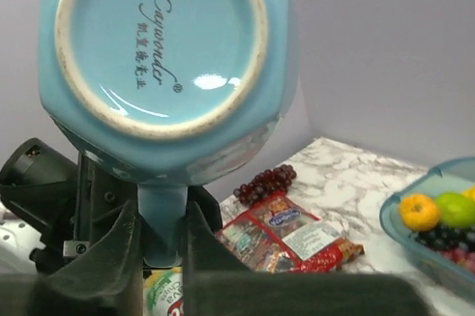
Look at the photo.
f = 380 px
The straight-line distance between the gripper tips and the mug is 7.8 centimetres.
